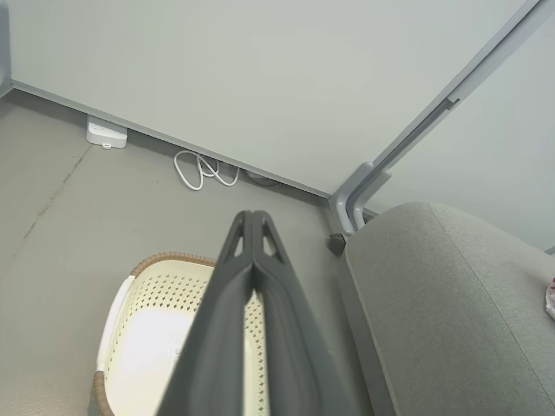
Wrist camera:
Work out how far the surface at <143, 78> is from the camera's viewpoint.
612 millimeters
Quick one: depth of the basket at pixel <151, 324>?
478 millimeters
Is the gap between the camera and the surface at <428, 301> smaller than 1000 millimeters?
yes
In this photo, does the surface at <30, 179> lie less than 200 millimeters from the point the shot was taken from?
no
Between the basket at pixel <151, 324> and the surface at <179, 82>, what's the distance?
514 millimeters
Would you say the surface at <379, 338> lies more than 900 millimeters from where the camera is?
no
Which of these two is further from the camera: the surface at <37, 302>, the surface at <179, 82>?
the surface at <179, 82>
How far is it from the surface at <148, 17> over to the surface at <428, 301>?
748 millimeters
